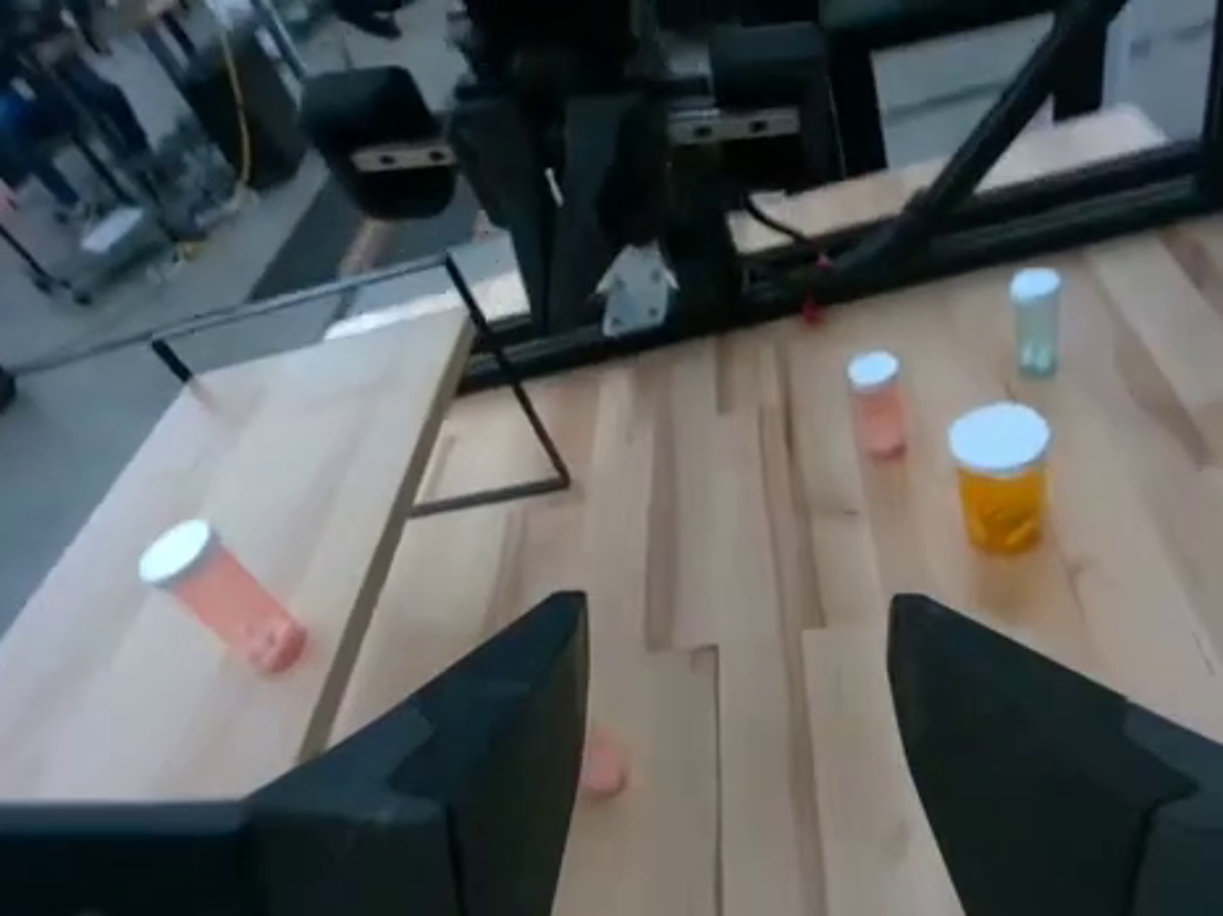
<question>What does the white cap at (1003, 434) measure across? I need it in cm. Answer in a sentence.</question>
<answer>The physical width of the white cap at (1003, 434) comes out to 4.4cm.</answer>
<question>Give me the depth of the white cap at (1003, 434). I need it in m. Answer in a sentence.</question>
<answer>The white cap at (1003, 434) is at a depth of 0.399m.</answer>
